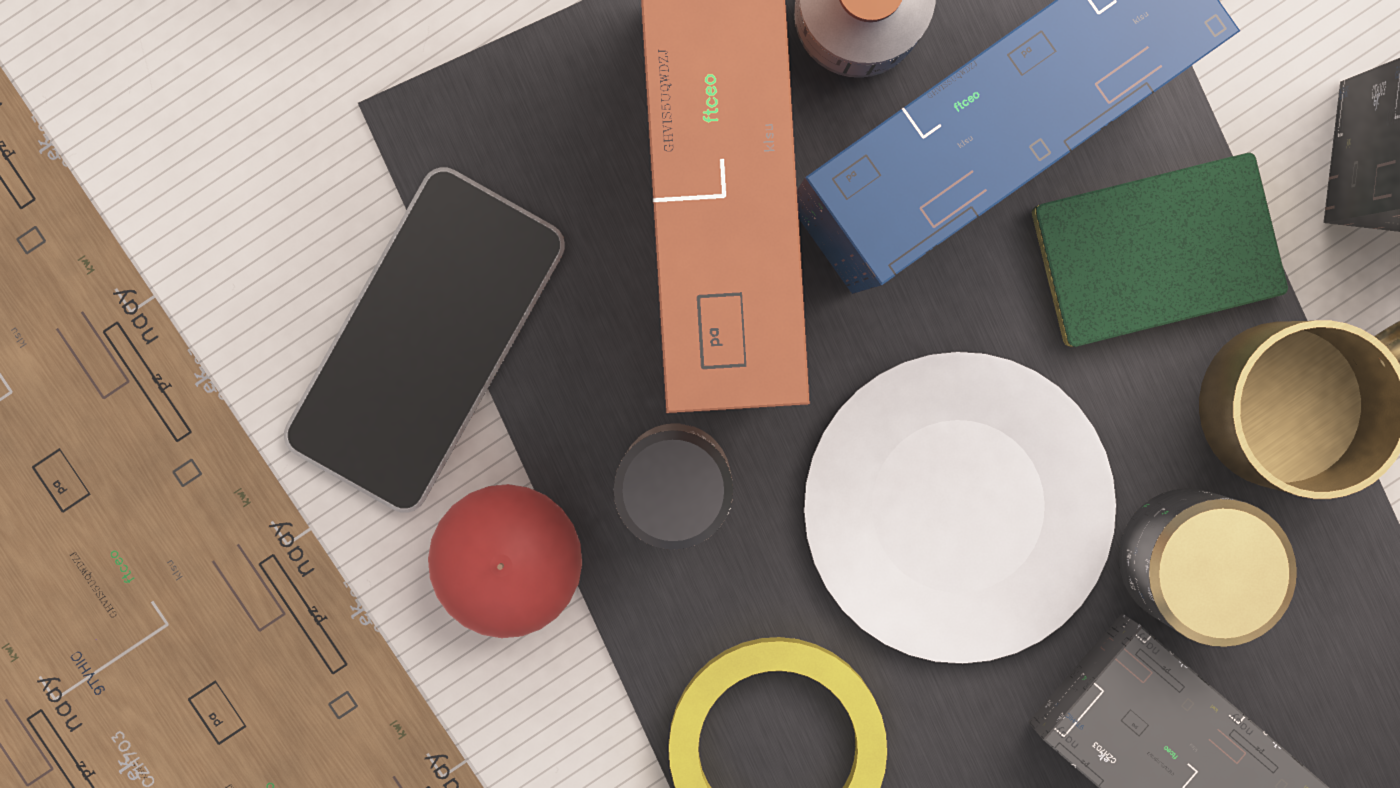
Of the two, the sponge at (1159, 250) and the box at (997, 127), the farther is the sponge.
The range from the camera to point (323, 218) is 5.5 ft.
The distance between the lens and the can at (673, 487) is 5.1 ft.
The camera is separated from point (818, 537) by 5.5 ft.
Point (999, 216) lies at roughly 5.5 ft from the camera.
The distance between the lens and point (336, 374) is 5.5 ft.
